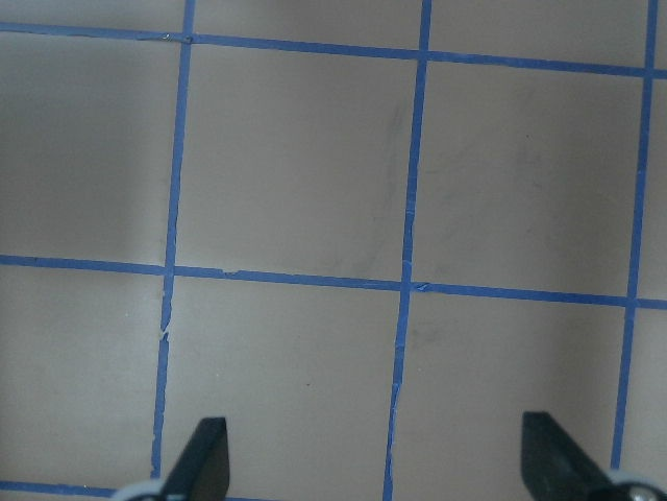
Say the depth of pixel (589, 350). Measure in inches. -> Measured from the camera, pixel (589, 350) is 19.9 in away.
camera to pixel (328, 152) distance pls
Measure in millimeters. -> The z-distance from the camera to pixel (328, 152) is 497 mm.
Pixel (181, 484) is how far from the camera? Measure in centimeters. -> Measured from the camera, pixel (181, 484) is 11.0 cm away.
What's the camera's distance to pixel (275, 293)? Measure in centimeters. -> From the viewpoint of this photo, pixel (275, 293) is 49.9 cm away.
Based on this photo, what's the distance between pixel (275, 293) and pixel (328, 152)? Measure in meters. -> A straight line from pixel (275, 293) to pixel (328, 152) would be 0.155 m long.
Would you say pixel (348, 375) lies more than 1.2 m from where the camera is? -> no
